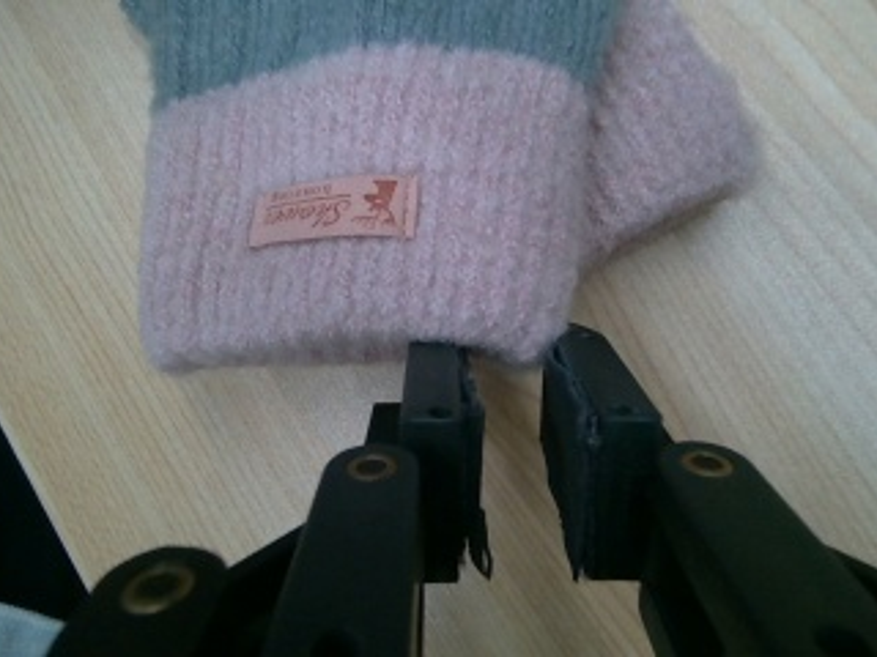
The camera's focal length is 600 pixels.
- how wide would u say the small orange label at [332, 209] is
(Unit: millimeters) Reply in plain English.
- Edge to edge, the small orange label at [332, 209] spans 11 mm.
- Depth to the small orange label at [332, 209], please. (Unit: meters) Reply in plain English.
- In camera coordinates, the small orange label at [332, 209] has a depth of 0.099 m.
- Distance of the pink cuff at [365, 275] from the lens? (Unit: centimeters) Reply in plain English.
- From the lens, the pink cuff at [365, 275] is about 9.7 cm away.
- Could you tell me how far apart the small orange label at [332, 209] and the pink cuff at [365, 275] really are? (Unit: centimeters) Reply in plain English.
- The distance from the small orange label at [332, 209] to the pink cuff at [365, 275] is 1.3 cm.
